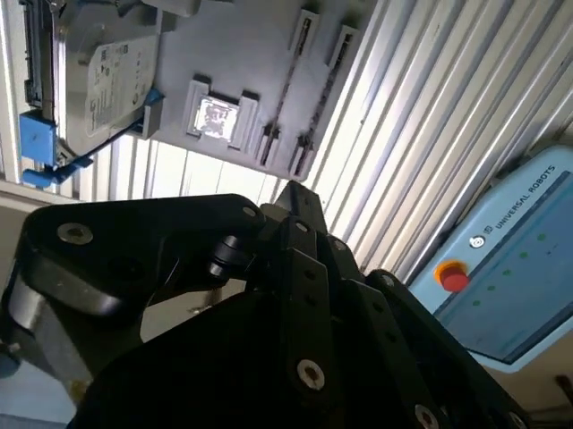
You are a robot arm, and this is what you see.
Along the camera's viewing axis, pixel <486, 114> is 13.8 inches out.
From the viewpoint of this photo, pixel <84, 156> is 9.8 inches away.
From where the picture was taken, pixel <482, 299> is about 17.3 inches away.
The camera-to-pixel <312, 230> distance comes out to 4.8 inches.
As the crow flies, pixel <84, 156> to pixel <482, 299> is 18.0 inches.
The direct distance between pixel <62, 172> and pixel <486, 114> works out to 14.7 inches.
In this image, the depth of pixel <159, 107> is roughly 13.1 inches.
